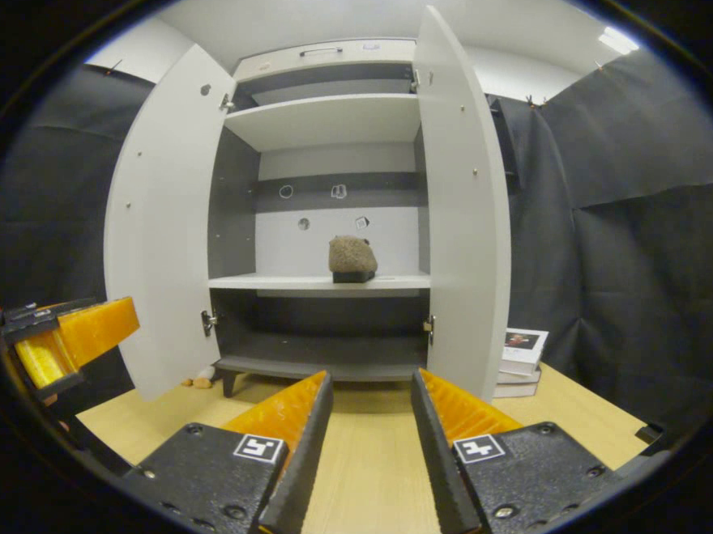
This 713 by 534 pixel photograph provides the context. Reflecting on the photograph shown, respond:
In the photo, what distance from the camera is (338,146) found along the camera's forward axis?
2.299ft

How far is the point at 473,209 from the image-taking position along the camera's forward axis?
24.3 centimetres

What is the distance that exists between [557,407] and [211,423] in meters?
0.731

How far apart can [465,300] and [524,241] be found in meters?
0.901

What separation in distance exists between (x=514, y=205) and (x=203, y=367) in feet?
4.011

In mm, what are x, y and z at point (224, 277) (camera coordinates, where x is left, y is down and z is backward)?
(316, 26, -567)

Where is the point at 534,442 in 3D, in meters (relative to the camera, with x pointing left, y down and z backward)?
(-0.058, 0.066, -0.051)

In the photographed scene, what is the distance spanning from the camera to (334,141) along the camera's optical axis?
672 millimetres

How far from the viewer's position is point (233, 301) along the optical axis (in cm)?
59.7

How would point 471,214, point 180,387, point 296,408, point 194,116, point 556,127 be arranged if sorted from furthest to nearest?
point 556,127 > point 180,387 > point 194,116 > point 471,214 > point 296,408

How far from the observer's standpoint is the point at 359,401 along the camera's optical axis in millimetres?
512

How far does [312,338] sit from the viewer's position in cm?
64.7

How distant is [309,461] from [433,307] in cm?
38.8

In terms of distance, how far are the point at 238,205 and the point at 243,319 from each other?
343 millimetres

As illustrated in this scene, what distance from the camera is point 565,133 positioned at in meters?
0.735

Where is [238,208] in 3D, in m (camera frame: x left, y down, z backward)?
(0.317, -0.179, -0.632)

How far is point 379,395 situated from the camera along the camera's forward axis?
1.773 feet

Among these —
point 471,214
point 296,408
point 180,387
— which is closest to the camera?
point 296,408

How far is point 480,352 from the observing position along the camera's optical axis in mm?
225

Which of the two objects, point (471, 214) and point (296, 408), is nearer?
point (296, 408)

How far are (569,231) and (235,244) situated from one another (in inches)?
50.67

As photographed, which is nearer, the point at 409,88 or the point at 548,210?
the point at 409,88
